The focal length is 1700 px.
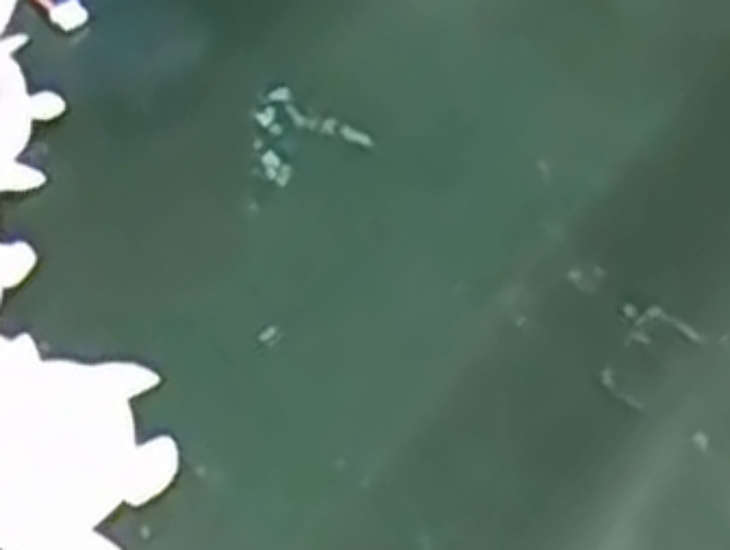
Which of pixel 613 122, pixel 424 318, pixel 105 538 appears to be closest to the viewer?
pixel 105 538

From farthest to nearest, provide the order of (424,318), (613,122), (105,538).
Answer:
(613,122)
(424,318)
(105,538)

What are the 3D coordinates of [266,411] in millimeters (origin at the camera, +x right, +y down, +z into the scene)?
(-18, 24, 307)

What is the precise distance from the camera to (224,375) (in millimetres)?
311

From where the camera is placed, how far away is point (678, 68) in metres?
0.367

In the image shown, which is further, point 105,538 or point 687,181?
point 687,181

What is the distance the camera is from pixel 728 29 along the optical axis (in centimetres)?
37.6

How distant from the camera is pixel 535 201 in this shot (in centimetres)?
34.1

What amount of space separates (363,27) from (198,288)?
0.080m

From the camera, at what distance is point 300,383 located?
12.26 inches

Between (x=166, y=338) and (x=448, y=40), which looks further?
(x=448, y=40)

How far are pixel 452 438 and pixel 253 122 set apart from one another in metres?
0.084

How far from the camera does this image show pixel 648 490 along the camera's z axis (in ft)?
0.976

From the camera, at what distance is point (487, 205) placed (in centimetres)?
34.0

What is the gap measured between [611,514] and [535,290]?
0.050 metres

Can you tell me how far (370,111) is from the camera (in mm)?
353

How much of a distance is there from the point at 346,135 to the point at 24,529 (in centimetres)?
11.0

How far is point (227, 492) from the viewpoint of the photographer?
298 mm

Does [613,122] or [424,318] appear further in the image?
[613,122]

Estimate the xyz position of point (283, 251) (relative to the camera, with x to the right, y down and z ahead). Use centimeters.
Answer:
(-1.6, -0.5, 33.1)

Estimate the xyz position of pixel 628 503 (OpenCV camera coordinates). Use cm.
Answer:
(4.6, 3.9, 29.6)

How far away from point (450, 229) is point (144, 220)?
60 mm

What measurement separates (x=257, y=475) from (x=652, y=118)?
0.119 metres
